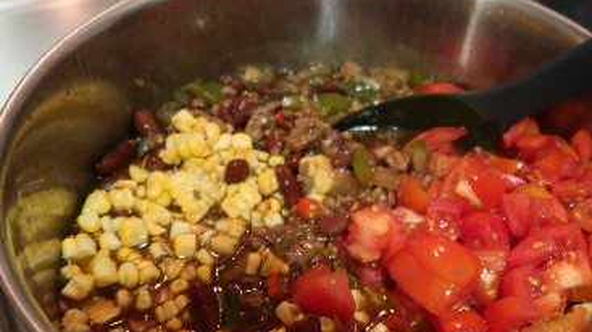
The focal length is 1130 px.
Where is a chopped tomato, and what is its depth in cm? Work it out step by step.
Location: (434, 271)
Edges: (389, 261), (476, 279)
Apparent size = sqrt((476 - 389)^2 + (279 - 261)^2) = 89 px
True size ≈ 2.8 cm
Distance = focal length * true size / apparent size = 1130 * 2.8 / 89 = 35.6 cm
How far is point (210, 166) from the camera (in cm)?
40.7
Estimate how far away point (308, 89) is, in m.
0.44
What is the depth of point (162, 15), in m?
0.40
